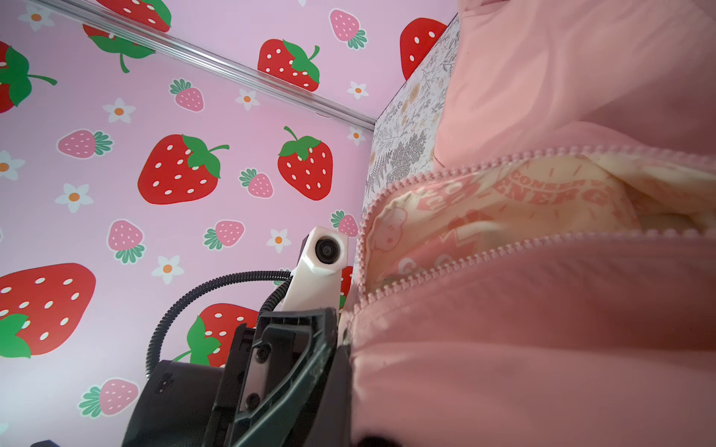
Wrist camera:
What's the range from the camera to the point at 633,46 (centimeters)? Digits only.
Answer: 15
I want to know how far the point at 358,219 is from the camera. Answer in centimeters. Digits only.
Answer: 78
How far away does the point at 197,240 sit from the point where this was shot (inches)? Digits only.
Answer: 25
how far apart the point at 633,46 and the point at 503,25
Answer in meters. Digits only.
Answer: 0.11
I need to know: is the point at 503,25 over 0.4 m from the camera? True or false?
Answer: False.
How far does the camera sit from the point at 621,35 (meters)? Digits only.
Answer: 0.16
